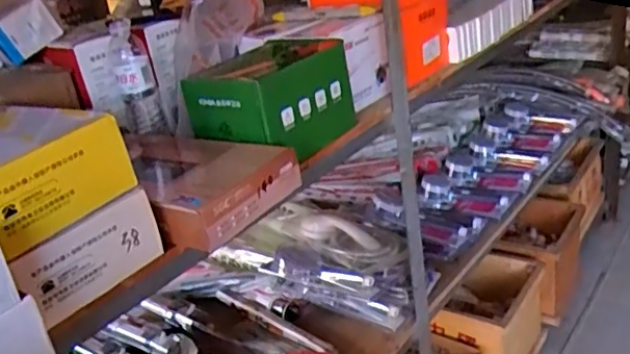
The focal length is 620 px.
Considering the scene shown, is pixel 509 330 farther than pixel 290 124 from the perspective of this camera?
Yes

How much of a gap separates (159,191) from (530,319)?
112.9 centimetres

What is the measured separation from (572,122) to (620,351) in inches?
30.21

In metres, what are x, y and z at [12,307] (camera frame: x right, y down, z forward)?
(-0.269, 0.116, 0.549)

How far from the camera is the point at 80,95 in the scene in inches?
40.01

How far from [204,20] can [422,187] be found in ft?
3.013

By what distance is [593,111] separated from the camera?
218.0 centimetres

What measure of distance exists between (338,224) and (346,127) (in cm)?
41.3

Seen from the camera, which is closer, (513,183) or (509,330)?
(509,330)

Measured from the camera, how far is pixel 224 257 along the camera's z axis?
1566mm

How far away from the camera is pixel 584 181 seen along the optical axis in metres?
2.438

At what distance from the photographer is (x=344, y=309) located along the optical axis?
4.294 feet

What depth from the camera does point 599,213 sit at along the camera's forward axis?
252.0 cm

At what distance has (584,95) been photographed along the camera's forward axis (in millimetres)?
2269

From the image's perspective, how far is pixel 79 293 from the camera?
0.649 m

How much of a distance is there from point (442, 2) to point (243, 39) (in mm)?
397

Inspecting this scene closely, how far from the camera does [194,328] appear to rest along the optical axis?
1.276 meters

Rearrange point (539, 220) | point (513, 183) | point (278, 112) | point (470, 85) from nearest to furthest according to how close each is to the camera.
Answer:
1. point (278, 112)
2. point (513, 183)
3. point (539, 220)
4. point (470, 85)

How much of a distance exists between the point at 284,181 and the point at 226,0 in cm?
37.9

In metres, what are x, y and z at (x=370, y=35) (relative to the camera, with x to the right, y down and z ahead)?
(0.097, -0.246, 1.075)

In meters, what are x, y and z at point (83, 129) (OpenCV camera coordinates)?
(-0.235, -0.048, 0.625)

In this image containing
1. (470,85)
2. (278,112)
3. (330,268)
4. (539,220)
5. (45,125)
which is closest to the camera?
(45,125)

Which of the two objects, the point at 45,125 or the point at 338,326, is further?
the point at 338,326
